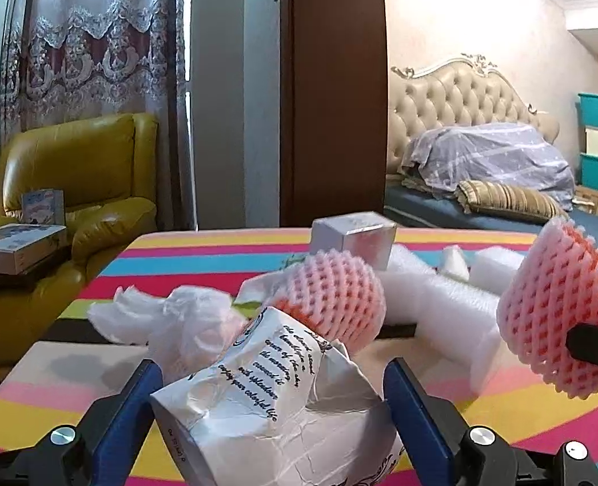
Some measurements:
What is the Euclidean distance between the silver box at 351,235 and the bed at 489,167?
180.7 cm
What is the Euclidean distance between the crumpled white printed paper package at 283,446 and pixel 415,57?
245.4 cm
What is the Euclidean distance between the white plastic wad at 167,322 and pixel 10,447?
14.5 cm
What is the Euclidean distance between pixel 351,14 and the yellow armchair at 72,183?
128.3 cm
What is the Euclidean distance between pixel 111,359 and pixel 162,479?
13.0 cm
